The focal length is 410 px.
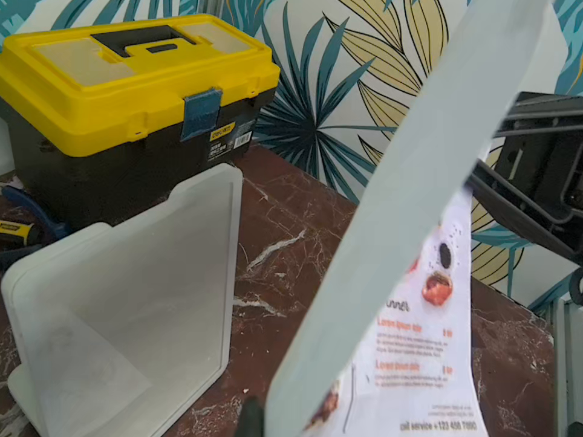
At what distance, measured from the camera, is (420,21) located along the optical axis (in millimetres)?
589

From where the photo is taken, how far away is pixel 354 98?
2.266ft

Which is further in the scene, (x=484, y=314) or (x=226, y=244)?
(x=484, y=314)

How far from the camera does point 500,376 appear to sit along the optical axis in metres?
0.539

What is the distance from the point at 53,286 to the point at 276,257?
1.217 ft

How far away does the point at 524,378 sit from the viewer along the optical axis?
54.9cm

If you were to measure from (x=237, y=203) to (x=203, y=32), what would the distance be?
0.367m

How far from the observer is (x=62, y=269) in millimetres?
206

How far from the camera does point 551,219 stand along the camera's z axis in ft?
0.614

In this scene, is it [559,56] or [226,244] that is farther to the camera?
[559,56]

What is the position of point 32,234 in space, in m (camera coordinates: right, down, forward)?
(-0.289, 0.016, 0.435)

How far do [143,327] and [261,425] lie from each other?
222 millimetres

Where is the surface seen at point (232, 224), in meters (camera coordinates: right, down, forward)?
(-0.048, 0.003, 0.323)

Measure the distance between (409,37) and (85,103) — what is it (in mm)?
469

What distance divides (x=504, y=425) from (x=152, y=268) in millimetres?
436

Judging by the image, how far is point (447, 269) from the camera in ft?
0.574

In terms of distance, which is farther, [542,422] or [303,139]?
[303,139]

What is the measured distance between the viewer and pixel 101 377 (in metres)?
0.266

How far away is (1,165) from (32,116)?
22.0 cm

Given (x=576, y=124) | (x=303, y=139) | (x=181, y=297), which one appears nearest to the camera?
(x=576, y=124)

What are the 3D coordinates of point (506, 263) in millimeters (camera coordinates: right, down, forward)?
(348, 65, 701)

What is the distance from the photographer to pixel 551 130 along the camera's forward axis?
17.8 centimetres

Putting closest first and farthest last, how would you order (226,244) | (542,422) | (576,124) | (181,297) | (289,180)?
(576,124) < (181,297) < (226,244) < (542,422) < (289,180)
